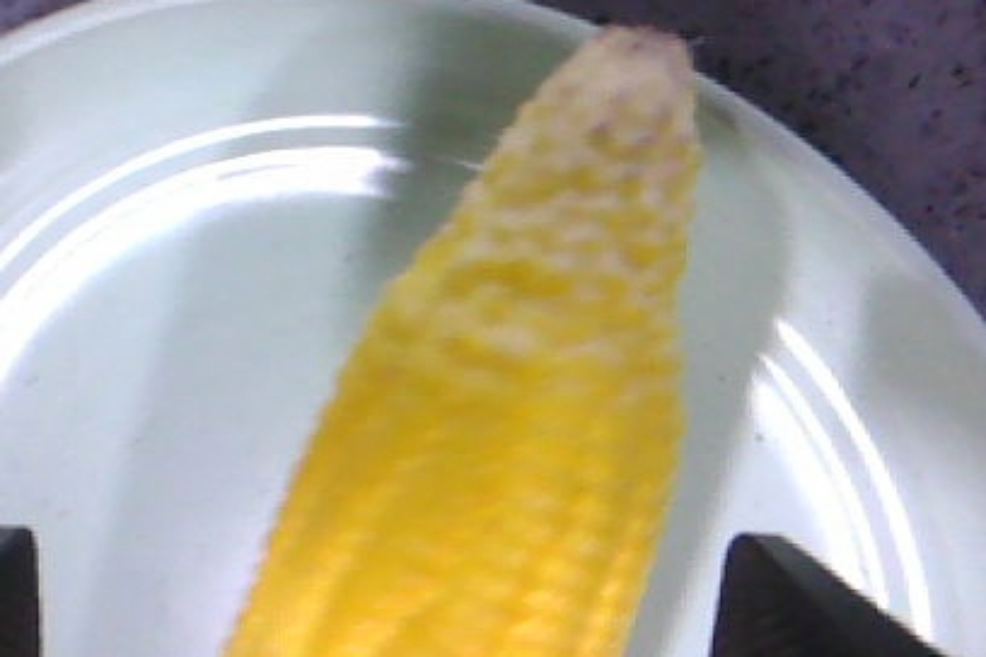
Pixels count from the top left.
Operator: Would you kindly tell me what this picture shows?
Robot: The picture shows a close-up of an ear of yellow corn on a pale, glossy plate, with dark gripper fingers at the lower edges.
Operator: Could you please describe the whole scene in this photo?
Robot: An ear of yellow corn lies on a shiny, pale round plate, with its paler, tapered tip pointing toward the top of the picture. The plate rests on a dark, speckled surface and shows bright curved reflections. Two dark gripper fingers are partly visible at the lower left and lower right edges.
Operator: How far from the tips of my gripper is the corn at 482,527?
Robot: about 1.3 centimetres
